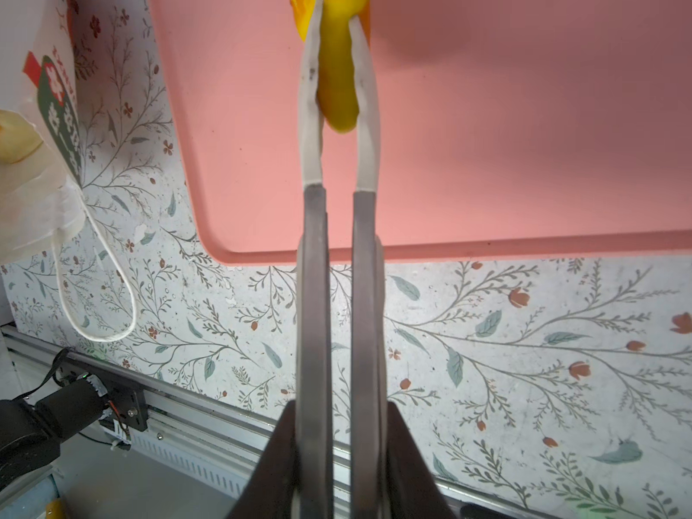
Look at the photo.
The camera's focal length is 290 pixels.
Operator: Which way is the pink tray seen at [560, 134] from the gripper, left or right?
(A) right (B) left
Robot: (A)
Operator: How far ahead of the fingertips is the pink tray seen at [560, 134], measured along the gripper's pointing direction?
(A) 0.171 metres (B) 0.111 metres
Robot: (B)
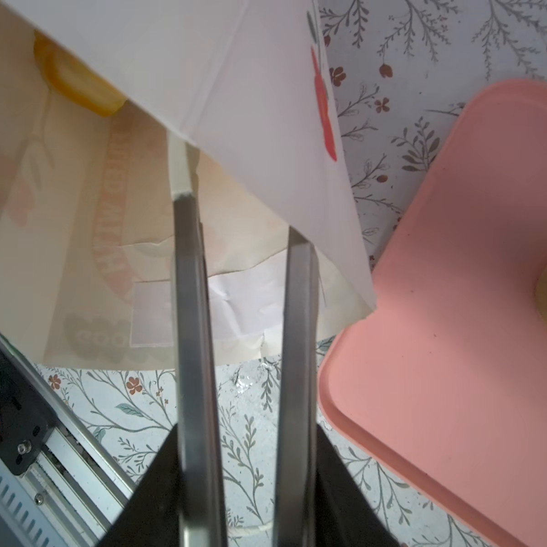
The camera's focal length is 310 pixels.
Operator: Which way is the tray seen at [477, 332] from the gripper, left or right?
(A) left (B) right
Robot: (B)
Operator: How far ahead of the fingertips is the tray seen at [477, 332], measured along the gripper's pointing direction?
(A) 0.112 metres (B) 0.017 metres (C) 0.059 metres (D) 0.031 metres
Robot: (A)
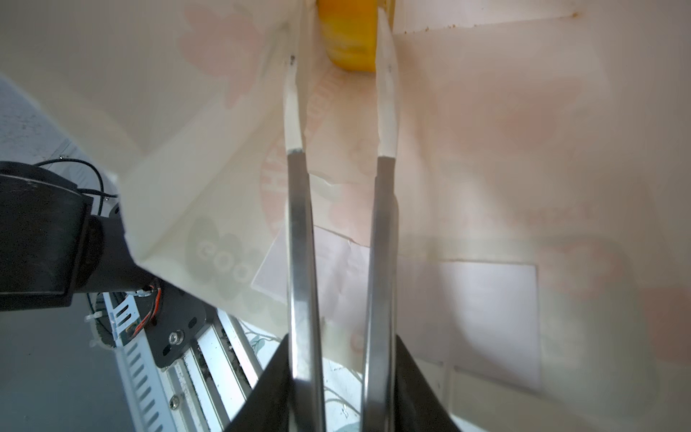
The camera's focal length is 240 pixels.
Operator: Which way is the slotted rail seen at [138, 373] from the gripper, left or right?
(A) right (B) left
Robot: (B)
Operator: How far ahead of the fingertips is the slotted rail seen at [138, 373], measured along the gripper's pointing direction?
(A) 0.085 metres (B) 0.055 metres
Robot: (A)
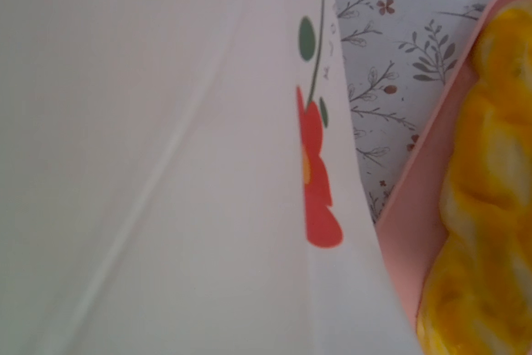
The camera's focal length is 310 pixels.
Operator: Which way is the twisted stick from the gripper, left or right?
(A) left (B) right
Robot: (B)
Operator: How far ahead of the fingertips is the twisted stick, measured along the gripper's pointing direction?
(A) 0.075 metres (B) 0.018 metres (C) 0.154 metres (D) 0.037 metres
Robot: (A)
